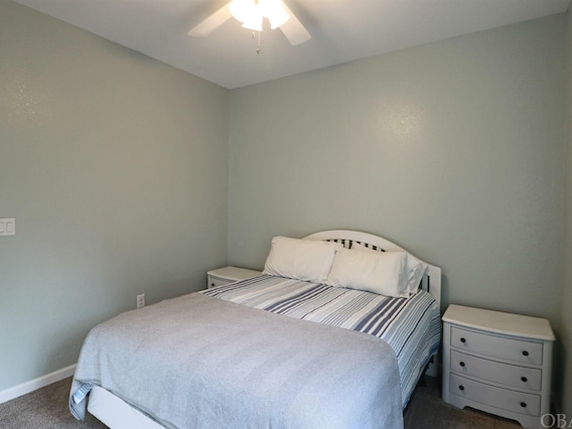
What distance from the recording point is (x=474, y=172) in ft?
8.08

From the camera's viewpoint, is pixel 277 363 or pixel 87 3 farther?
pixel 87 3

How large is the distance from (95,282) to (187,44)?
210cm

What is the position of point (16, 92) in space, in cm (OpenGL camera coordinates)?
(-179, 81, -207)

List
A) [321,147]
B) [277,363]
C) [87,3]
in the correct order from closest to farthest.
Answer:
[277,363], [87,3], [321,147]

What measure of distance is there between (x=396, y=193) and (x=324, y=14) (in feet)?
4.89

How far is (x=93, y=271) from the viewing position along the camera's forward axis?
2.52m

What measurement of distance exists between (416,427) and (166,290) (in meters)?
2.32

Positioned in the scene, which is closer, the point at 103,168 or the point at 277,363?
the point at 277,363

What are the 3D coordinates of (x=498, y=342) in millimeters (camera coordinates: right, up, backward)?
(1325, -800, -2043)

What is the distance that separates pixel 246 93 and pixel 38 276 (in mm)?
2641

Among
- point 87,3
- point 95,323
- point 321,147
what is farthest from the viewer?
point 321,147

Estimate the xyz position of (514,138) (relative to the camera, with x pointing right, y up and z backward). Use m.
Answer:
(1.62, 0.54, -2.34)

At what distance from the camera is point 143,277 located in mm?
2890

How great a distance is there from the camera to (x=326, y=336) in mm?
1586

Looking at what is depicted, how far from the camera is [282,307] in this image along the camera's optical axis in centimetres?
204

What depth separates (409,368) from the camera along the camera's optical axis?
1733mm

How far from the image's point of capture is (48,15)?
2194mm

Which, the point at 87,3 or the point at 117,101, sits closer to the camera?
the point at 87,3

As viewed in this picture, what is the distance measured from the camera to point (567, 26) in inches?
83.6

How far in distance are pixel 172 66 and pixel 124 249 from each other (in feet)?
5.84

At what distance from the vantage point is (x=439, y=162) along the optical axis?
8.49ft

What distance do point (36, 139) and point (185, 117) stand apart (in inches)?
53.5
